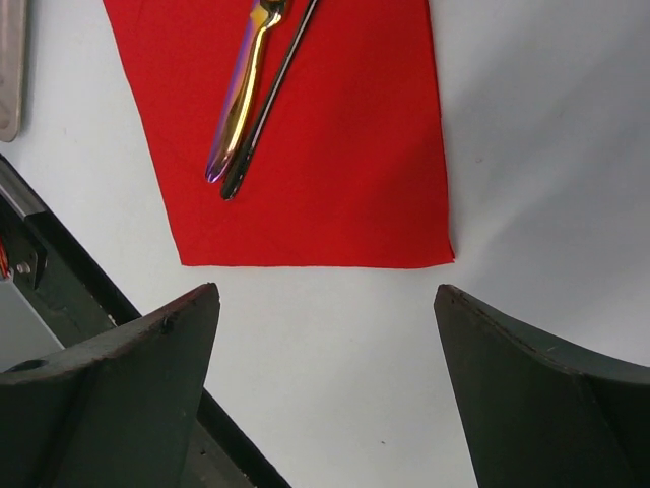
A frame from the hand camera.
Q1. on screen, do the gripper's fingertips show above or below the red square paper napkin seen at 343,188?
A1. below

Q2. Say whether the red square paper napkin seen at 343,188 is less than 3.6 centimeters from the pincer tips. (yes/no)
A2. no

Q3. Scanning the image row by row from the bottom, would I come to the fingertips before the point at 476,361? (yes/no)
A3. no

